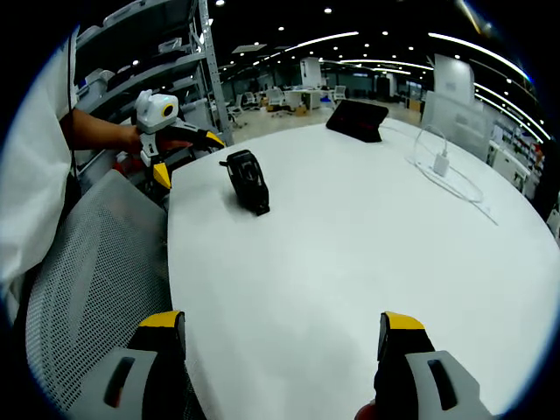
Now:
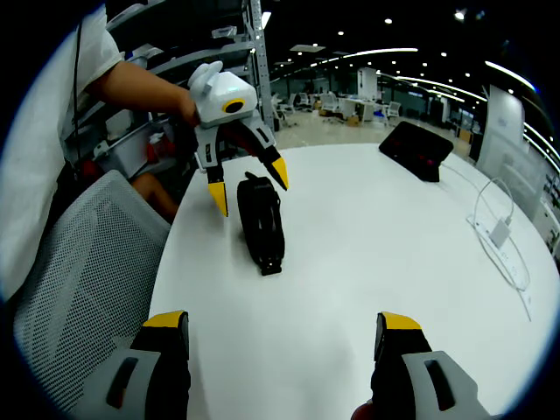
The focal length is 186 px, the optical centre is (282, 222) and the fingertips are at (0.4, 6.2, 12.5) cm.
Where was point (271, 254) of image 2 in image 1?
[260, 201]
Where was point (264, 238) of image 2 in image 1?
[253, 191]
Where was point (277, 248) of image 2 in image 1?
[264, 196]
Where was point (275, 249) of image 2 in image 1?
[262, 197]
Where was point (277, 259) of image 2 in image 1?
[265, 202]
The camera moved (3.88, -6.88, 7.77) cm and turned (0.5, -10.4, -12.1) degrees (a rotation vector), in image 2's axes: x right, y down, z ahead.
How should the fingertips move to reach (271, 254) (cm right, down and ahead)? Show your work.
In image 1: (260, 201)
Lens distortion: small
Without the rotation = (260, 201) rotated by (-0.5, 10.4, 12.1) degrees = (298, 202)
Shift in y = 202 - 254 = -52 px
Pixels from centre = 202 - 222 = -20 px
Depth = (focal length * move down - pixels from centre * move ahead) / shift = (186 * (-6.88) - (-20) * 7.77) / (-52) = (-1279.68 - (-155.4)) / (-52) = -1124.28 / (-52) = 21.6 cm
Right of the camera = (x - centre x) * depth / focal length = (271 - 282) * 21.6 / 186 = -1.3 cm
Down from the camera = (y - centre y) * depth / focal length = (254 - 222) * 21.6 / 186 = 3.7 cm
From the fingertips = (right, down, depth) - fingertips = (-1.3, 3.7, 21.6) - (0.4, 6.2, 12.5) = (-1.7, -2.5, 9.1) cm
Between the fingers? no
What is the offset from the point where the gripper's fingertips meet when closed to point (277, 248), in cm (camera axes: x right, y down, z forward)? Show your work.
In image 1: (264, 196)
Lens distortion: small
Without the rotation = (264, 196) rotated by (-0.5, 10.4, 12.1) degrees = (303, 198)
Shift in y = 198 - 248 = -50 px
Pixels from centre = 198 - 222 = -24 px
Depth = (focal length * move down - pixels from centre * move ahead) / shift = (186 * (-6.88) - (-24) * 7.77) / (-50) = (-1279.68 - (-186.48)) / (-50) = -1093.2 / (-50) = 21.9 cm
Right of the camera = (x - centre x) * depth / focal length = (277 - 282) * 21.9 / 186 = -0.6 cm
Down from the camera = (y - centre y) * depth / focal length = (248 - 222) * 21.9 / 186 = 3.1 cm
From the fingertips = (right, down, depth) - fingertips = (-0.6, 3.1, 21.9) - (0.4, 6.2, 12.5) = (-1.0, -3.1, 9.4) cm
Between the fingers? no
